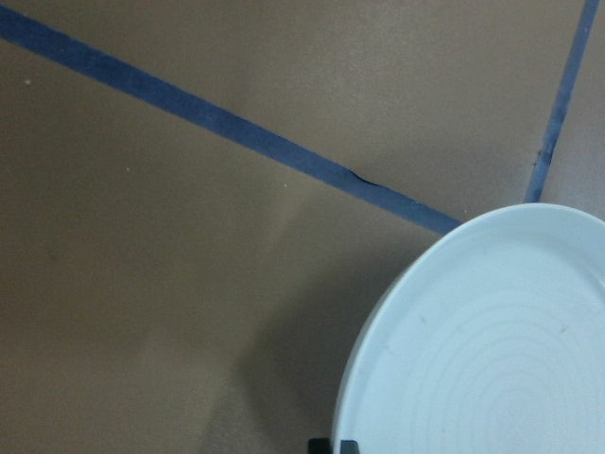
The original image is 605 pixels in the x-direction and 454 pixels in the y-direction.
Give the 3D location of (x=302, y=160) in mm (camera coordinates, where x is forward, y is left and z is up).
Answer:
(178, 0, 28)

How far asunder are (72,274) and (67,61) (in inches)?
2.81

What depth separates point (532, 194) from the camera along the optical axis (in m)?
0.227

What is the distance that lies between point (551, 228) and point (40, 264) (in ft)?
0.652

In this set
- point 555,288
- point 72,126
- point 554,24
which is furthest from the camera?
point 554,24

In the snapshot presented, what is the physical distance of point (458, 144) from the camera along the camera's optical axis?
0.207 m

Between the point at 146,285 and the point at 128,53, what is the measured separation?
3.20 inches

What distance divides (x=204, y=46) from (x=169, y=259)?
79mm

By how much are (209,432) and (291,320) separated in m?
0.053

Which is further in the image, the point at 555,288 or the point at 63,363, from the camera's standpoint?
the point at 555,288

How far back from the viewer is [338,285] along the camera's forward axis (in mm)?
188

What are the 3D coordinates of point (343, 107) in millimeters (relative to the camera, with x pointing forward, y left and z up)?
(184, -17, 51)

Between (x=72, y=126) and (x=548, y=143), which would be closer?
(x=72, y=126)

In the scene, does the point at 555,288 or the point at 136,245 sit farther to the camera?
the point at 555,288

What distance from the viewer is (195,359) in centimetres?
16.8

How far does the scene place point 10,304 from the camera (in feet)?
0.471

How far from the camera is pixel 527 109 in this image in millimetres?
222

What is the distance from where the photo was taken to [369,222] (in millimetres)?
192

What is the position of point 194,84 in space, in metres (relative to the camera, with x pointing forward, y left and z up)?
(0.161, 0.040, 0.053)

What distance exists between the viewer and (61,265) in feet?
0.487

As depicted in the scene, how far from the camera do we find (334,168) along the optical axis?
7.23 inches

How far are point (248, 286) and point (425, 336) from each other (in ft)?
0.249

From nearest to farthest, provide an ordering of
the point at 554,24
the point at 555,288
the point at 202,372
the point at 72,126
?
the point at 72,126 → the point at 202,372 → the point at 555,288 → the point at 554,24
